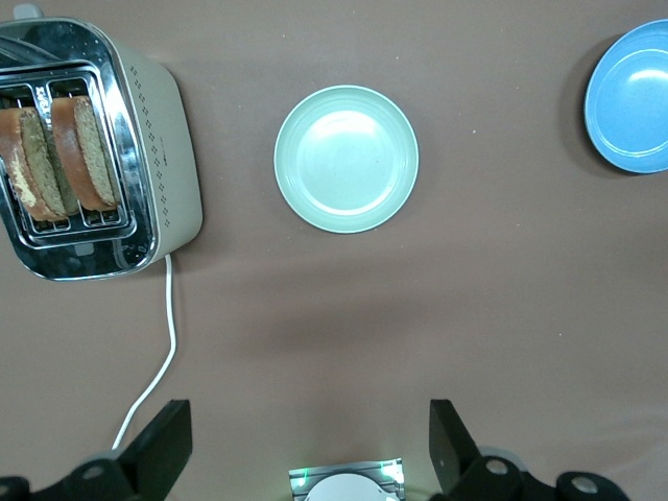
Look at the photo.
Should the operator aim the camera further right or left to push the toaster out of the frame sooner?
right
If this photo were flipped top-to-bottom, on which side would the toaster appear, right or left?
left
